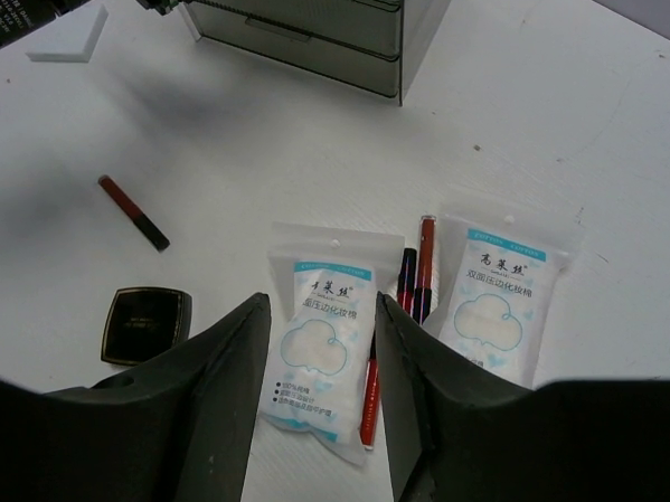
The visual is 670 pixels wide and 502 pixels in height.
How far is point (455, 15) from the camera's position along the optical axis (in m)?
0.467

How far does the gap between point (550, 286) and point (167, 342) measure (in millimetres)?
303

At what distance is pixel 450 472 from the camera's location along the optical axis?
59mm

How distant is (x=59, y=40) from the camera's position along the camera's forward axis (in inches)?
20.39

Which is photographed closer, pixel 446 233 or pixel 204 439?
pixel 204 439

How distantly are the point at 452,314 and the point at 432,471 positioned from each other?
25.6 cm

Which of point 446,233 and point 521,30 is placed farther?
point 521,30

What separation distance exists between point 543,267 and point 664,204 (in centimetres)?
14.1

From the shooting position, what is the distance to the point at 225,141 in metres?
0.442

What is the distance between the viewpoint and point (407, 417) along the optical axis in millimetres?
81

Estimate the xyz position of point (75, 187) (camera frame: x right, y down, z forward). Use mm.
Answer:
(-263, -64, 444)

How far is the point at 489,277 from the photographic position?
12.56 inches

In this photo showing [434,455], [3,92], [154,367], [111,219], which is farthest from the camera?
[3,92]

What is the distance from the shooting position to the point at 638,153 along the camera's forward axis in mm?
384

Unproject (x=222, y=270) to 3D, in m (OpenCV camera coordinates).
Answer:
(-0.101, 0.017, 0.391)

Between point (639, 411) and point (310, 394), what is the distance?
0.292 m

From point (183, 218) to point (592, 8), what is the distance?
46.5 centimetres

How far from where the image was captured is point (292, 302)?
329 millimetres

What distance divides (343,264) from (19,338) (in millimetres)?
301

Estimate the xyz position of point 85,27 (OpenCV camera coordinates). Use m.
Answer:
(-0.296, -0.265, 0.520)

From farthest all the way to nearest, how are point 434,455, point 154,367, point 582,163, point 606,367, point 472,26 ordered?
point 472,26 > point 582,163 > point 606,367 > point 154,367 > point 434,455

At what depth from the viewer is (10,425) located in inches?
1.48

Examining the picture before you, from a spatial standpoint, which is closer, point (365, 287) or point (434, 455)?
point (434, 455)
